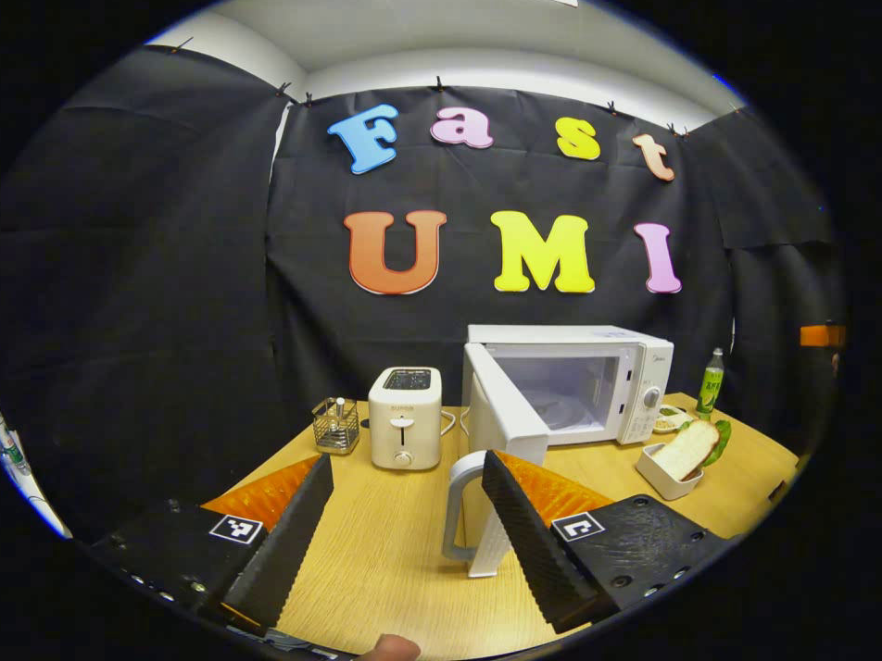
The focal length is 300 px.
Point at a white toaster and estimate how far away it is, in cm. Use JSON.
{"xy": [405, 391], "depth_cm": 46.6}
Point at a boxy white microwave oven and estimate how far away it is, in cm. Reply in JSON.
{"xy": [603, 381], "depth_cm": 47.5}
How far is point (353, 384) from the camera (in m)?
0.885
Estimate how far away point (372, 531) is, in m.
0.301
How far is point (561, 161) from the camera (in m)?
0.789
